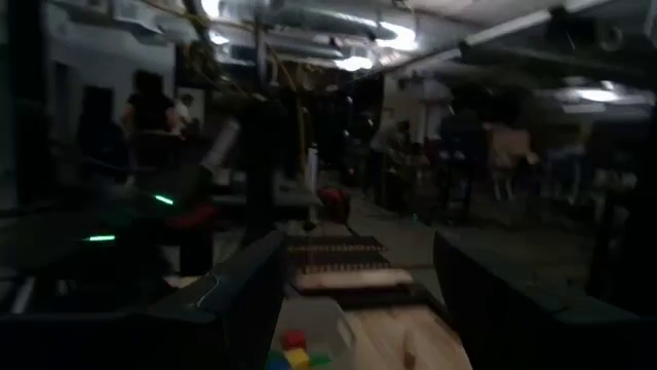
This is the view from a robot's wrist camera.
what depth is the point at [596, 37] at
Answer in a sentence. That's 430cm.
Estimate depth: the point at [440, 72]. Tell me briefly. Roughly 521cm.
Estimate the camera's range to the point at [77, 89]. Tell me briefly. Around 458cm.
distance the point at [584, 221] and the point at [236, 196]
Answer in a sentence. That's roughly 510cm.
